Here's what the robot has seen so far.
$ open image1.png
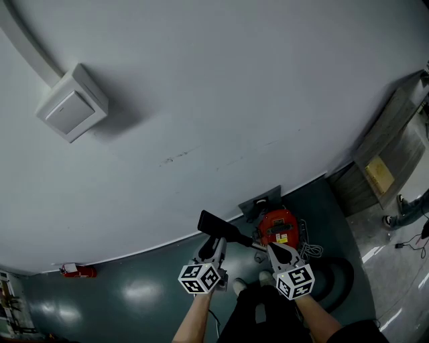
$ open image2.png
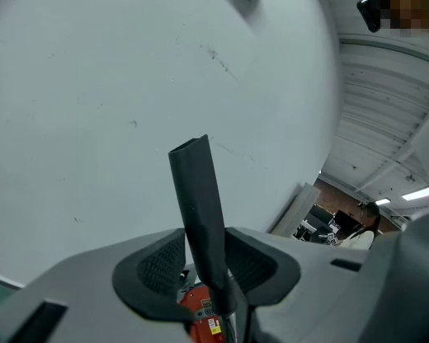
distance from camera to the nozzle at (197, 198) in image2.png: 10 centimetres
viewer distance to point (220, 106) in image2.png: 25 centimetres
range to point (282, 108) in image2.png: 39 centimetres
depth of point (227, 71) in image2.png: 22 centimetres
